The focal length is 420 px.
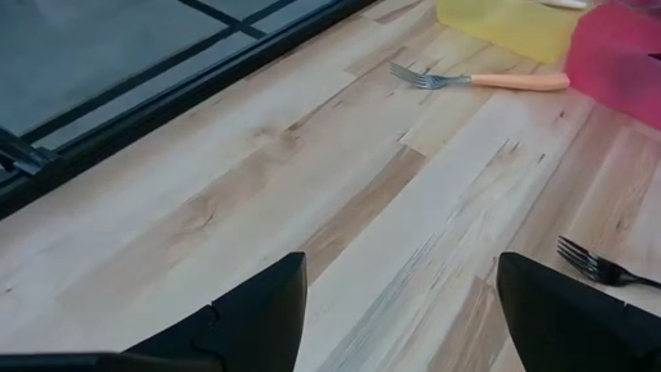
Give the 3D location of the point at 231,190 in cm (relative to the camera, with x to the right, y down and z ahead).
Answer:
(-8.4, 0.4, 36.3)

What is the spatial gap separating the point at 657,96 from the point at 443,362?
350 millimetres

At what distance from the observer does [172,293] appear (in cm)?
30.2

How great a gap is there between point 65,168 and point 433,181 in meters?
0.315

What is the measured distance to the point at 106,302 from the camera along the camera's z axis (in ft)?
0.980

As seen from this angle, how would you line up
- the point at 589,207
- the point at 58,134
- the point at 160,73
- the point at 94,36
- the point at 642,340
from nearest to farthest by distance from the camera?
the point at 642,340 < the point at 589,207 < the point at 58,134 < the point at 160,73 < the point at 94,36

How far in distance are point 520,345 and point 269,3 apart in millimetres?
2455

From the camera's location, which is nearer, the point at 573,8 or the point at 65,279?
the point at 65,279

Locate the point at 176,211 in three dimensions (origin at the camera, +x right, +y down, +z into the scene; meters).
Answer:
(-0.125, 0.021, 0.351)

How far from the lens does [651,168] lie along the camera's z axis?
1.218ft

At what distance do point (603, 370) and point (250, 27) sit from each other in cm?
226.2

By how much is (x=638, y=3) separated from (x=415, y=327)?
1.900ft

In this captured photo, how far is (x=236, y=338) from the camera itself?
0.064 m

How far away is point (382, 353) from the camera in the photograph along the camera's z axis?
0.268 m

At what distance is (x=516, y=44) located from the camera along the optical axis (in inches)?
19.51

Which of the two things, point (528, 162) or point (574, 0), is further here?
point (574, 0)

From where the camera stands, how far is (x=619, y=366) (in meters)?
0.058

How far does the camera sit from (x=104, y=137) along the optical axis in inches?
15.13

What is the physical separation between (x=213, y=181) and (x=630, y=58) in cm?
42.0

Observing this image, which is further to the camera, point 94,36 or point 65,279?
point 94,36

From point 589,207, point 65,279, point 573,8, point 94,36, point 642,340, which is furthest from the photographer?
point 94,36

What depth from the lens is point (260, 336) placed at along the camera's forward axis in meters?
0.072

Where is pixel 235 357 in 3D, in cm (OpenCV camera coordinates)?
(-1.4, 2.6, 6.2)
